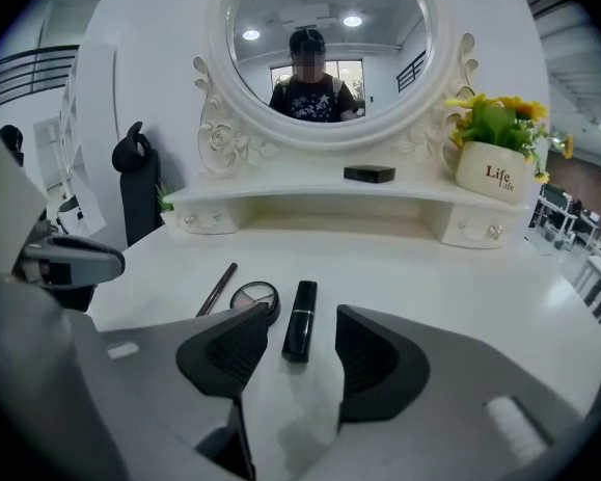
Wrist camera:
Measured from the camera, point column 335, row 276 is 18.4 centimetres away.
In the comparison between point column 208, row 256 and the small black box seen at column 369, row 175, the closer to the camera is the small black box seen at column 369, row 175.
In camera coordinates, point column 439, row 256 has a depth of 18.5 centimetres.
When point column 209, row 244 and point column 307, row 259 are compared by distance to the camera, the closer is point column 307, row 259.
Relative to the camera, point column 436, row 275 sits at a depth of 15.7 centimetres.
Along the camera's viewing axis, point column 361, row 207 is 31.1 centimetres out.
